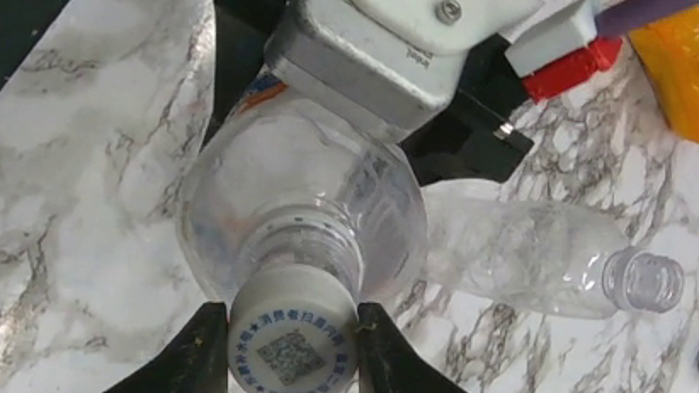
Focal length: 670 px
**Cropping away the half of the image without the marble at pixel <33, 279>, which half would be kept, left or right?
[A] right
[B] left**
B

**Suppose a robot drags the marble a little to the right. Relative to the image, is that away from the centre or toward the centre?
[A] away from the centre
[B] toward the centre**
B

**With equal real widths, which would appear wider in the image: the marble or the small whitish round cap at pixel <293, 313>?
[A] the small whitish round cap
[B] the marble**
A

